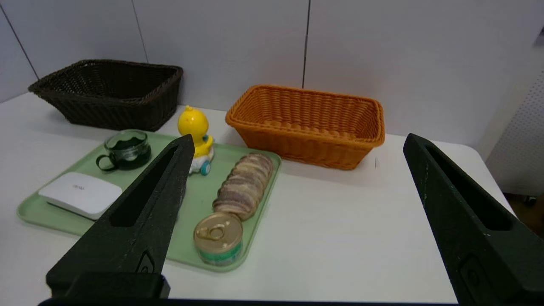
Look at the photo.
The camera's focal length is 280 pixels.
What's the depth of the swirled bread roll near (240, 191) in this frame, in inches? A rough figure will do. It's 17 inches away.
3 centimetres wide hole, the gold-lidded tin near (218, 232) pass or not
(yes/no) No
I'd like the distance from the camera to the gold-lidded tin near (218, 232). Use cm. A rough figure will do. Close to 36 centimetres.
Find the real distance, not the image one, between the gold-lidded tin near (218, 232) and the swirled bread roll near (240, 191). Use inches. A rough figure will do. Around 3 inches, point to point.
